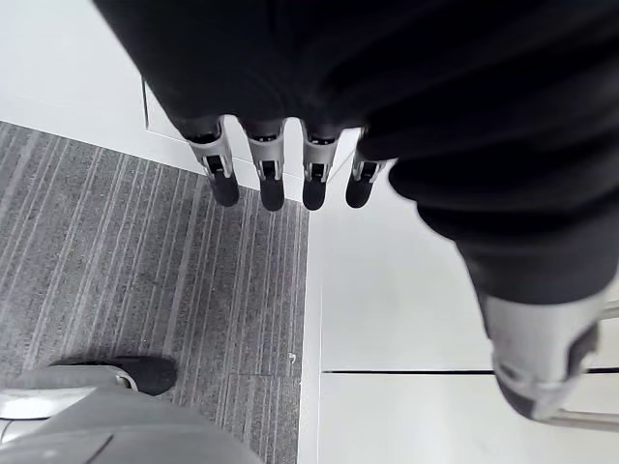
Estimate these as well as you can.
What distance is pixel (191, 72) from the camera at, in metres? 0.064 metres.
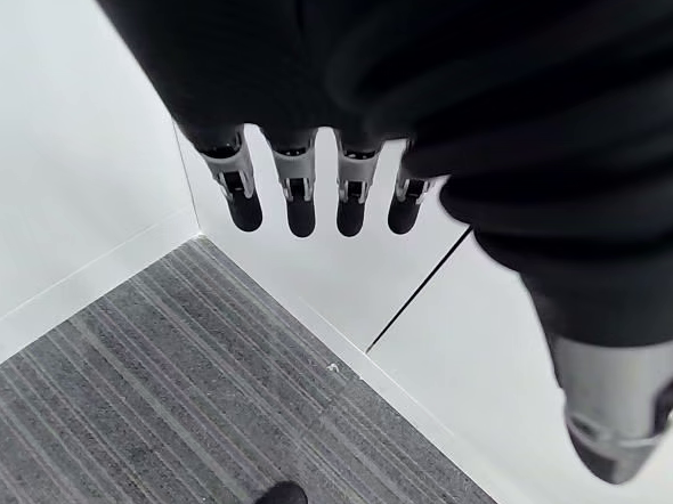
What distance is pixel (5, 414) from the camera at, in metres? 0.529 metres.
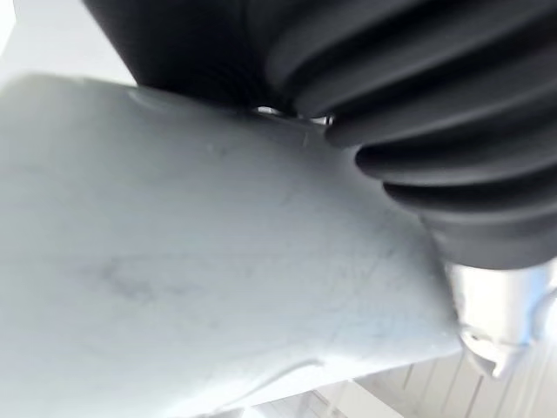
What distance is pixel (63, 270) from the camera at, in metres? 0.087 metres.
